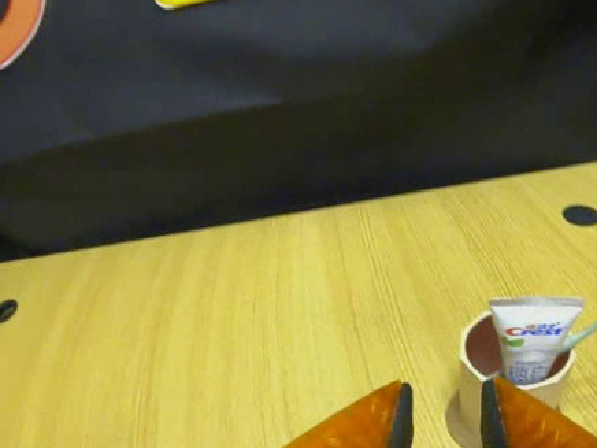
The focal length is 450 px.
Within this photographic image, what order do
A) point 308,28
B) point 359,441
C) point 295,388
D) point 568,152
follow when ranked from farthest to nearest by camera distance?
point 568,152 > point 308,28 > point 295,388 > point 359,441

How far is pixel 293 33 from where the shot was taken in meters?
0.410

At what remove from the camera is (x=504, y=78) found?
434 mm

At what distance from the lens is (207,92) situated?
44.5 cm

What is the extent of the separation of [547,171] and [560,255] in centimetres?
19.7

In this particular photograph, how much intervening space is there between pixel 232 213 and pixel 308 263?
0.459 ft

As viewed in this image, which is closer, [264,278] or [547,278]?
[547,278]

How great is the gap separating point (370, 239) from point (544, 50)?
1.058 feet

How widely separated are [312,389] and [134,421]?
165 mm

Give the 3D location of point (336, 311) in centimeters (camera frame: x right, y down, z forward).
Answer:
(3.2, 9.1, 39.8)

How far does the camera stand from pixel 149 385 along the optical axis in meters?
0.359

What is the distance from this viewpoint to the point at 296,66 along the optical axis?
16.91 inches

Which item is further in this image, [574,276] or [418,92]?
[418,92]

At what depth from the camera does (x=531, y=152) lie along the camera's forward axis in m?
0.505

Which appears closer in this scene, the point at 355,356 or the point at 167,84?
the point at 355,356

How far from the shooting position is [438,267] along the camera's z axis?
419 millimetres

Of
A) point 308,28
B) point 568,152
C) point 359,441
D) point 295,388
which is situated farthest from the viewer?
point 568,152

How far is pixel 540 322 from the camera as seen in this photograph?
17.4 cm

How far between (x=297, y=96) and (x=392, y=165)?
14.9cm

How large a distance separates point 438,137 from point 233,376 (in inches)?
14.49

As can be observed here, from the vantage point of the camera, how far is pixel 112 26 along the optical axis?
40.2 cm

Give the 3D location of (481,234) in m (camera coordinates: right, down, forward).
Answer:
(0.197, 0.014, 0.445)

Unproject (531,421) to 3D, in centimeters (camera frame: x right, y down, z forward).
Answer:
(6.1, 6.6, 10.0)
